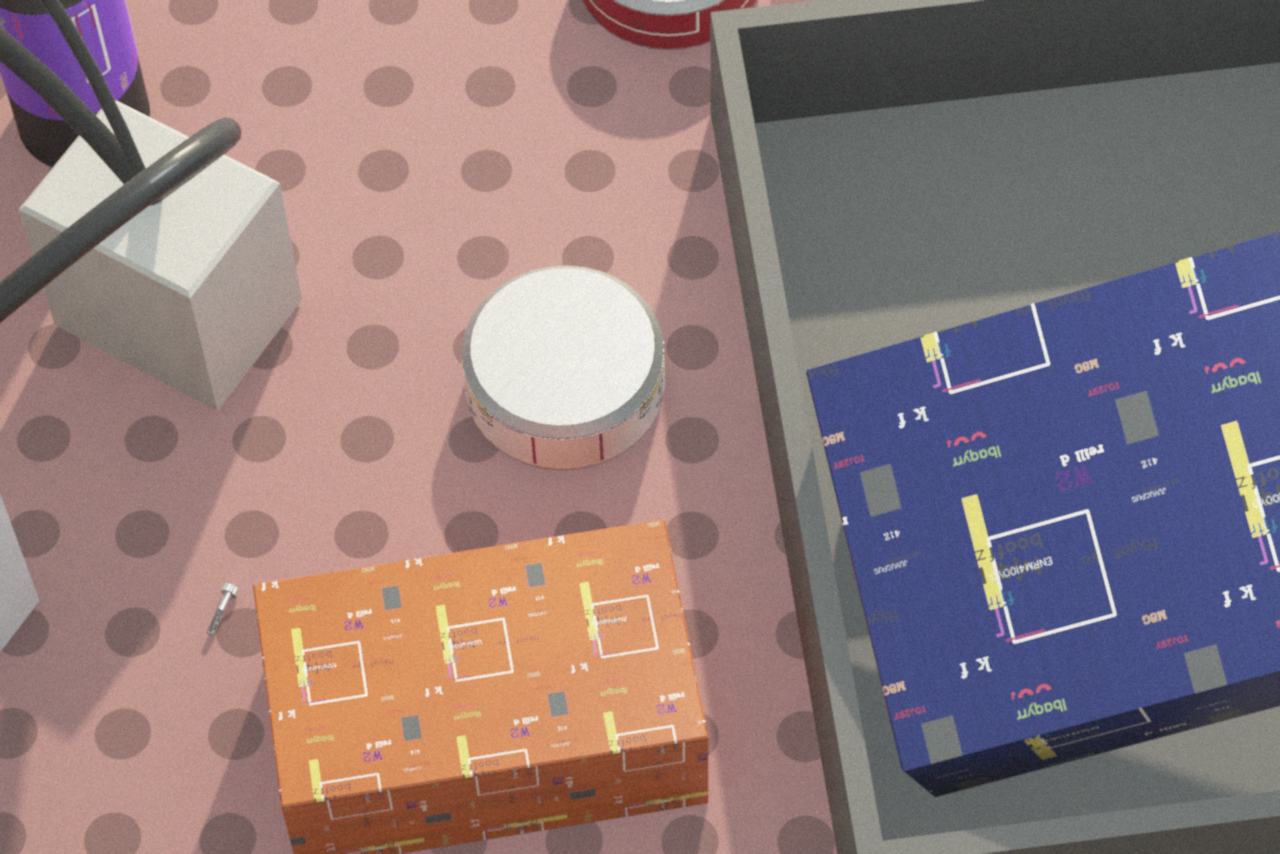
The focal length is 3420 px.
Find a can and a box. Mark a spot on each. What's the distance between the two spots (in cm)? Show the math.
Can: at (563, 367), depth ~ 142.7 cm
Box: at (482, 693), depth ~ 132.1 cm
Difference across the image ~ 13.1 cm
Depth difference = 142.7 - 132.1 = 10.6 cm
Distance = sqrt(difference across the image**2 + depth difference**2) = sqrt(13.1**2 + 10.6**2) = 16.9 cm
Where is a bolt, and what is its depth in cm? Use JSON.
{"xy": [228, 594], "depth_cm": 141.0}
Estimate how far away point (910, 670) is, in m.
1.29
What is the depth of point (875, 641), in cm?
129.7
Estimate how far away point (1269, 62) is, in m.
1.54
